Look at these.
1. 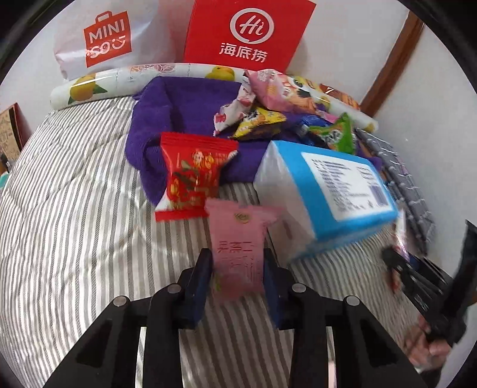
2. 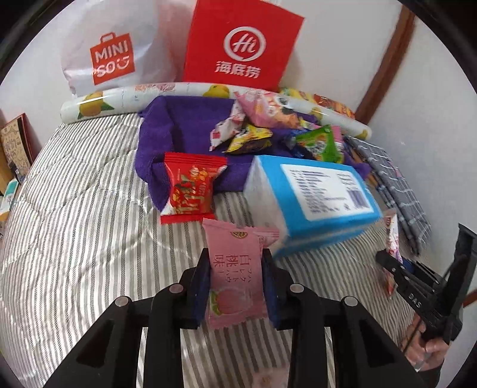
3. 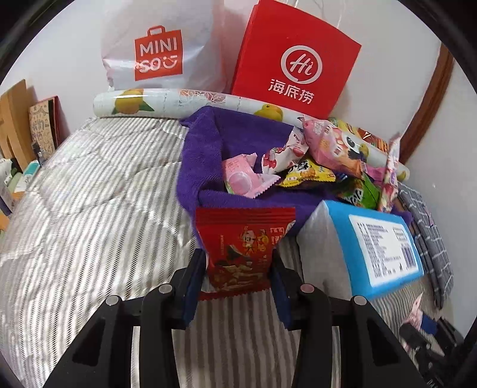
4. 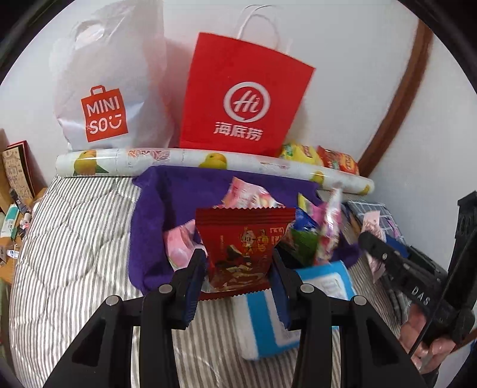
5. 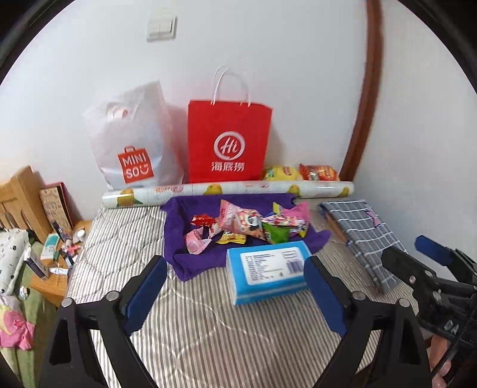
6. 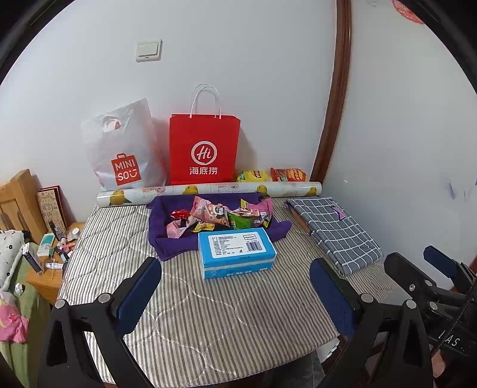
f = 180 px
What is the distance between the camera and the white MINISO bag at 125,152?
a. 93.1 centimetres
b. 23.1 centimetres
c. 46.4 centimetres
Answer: c
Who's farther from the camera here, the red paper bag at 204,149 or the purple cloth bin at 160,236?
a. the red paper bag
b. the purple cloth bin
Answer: a
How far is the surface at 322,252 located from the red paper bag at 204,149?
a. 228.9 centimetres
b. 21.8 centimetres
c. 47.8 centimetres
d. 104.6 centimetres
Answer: c
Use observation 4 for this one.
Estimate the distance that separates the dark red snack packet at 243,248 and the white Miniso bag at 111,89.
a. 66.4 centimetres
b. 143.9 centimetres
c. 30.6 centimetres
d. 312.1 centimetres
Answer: c
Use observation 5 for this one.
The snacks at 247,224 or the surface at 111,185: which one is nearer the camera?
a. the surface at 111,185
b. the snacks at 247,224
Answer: b
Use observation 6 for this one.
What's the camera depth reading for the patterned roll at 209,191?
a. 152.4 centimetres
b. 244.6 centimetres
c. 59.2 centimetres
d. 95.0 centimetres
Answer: c
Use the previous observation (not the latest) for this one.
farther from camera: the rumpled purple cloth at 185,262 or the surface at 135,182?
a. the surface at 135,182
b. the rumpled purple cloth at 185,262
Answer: a
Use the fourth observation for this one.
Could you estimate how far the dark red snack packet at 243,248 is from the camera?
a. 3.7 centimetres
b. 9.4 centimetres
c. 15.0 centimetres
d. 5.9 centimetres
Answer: b
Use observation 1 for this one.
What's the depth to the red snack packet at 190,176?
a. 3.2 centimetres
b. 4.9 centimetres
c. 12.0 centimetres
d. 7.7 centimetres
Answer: c
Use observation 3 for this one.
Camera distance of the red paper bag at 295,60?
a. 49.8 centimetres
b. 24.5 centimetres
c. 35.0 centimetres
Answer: b
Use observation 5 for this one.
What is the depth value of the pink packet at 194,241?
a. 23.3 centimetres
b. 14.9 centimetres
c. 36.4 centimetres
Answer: c
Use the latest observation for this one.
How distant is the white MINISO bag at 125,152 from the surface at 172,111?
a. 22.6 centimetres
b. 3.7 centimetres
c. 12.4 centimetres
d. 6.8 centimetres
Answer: a
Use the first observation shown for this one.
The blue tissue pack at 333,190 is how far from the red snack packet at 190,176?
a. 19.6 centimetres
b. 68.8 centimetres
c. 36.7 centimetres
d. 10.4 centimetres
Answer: d
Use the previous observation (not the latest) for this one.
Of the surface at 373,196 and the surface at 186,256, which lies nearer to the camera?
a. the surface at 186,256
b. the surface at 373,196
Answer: a
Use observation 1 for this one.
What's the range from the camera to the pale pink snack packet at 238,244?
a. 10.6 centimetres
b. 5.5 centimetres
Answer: a
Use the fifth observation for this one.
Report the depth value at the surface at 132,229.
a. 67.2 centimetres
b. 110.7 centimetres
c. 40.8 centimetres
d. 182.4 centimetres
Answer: c
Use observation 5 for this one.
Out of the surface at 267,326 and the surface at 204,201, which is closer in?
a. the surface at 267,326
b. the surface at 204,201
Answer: a
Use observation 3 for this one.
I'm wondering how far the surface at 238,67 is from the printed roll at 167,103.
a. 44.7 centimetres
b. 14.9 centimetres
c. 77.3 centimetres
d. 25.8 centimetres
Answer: b
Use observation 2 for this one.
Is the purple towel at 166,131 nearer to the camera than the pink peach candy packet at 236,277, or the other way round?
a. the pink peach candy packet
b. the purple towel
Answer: a
